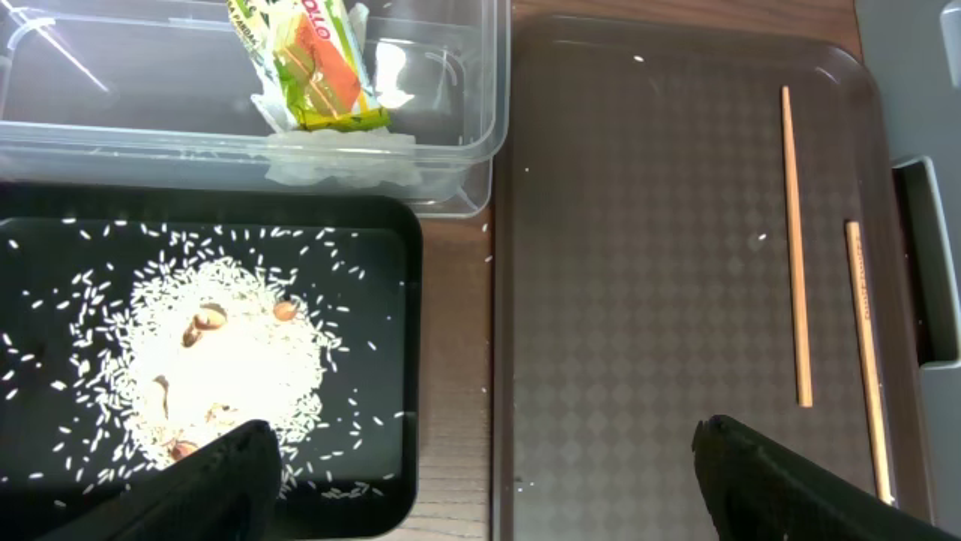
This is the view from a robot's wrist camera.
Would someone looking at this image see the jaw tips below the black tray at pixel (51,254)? yes
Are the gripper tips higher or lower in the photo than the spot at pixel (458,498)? higher
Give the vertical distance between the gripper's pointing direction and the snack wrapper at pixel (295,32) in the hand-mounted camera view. 2.9 inches up
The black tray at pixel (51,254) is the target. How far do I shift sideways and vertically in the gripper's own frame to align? 10.3 inches left; 1.9 inches down
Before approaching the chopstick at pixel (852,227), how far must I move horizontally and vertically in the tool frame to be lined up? 10.8 inches right; 2.3 inches down
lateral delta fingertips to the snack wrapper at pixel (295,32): 3.9 inches left
